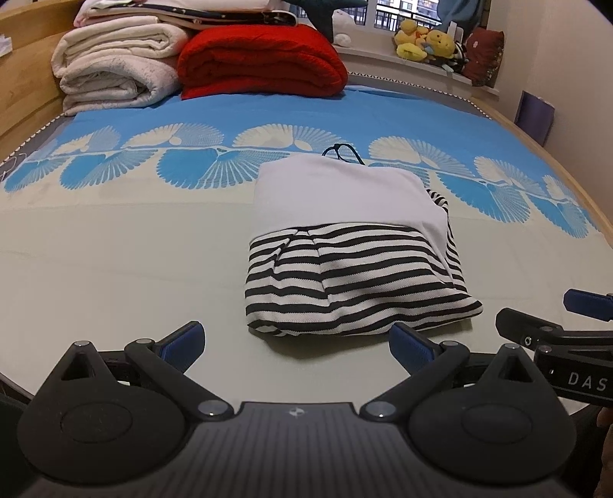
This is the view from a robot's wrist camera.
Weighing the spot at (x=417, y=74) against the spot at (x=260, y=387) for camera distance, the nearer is the spot at (x=260, y=387).
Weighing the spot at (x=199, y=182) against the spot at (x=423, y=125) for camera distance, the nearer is the spot at (x=199, y=182).
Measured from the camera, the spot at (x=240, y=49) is 0.699 m away.
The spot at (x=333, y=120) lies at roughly 0.716 m from the camera.
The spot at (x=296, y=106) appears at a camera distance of 0.774 m.
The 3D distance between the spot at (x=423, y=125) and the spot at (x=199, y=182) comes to 0.702 m.
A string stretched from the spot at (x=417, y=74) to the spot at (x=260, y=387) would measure 1.535 m.
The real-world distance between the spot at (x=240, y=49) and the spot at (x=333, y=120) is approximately 0.388 m.
